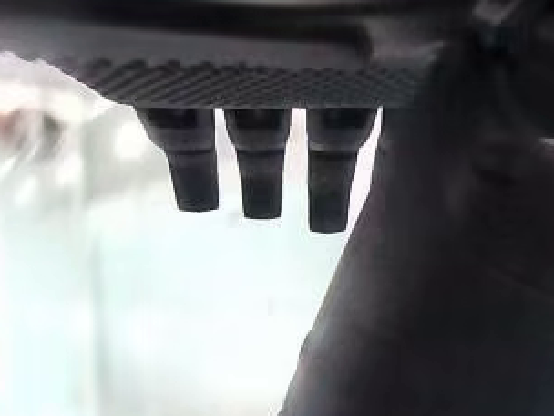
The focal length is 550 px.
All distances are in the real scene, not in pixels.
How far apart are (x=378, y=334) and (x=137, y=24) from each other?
4.6 centimetres

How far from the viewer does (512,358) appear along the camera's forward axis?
0.220ft

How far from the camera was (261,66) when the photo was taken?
64 mm

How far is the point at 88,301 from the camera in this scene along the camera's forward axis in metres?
0.69

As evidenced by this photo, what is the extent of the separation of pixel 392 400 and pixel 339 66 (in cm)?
4.5

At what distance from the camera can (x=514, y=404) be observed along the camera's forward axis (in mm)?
69

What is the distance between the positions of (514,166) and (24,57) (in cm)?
5.6

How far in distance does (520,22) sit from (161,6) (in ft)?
0.11

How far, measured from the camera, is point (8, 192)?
2.137 feet

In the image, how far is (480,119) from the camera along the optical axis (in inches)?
2.37

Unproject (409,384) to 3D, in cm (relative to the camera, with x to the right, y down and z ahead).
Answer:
(1.8, 2.4, 7.2)

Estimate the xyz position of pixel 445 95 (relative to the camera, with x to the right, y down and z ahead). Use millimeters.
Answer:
(19, -12, 63)

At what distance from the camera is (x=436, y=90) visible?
0.06 meters

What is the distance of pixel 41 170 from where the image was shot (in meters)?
0.68

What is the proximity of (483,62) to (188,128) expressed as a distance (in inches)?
3.54

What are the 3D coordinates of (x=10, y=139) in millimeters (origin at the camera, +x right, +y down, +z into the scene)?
(-308, -76, 662)

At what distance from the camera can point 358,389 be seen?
0.246 ft

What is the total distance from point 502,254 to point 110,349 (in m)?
0.71
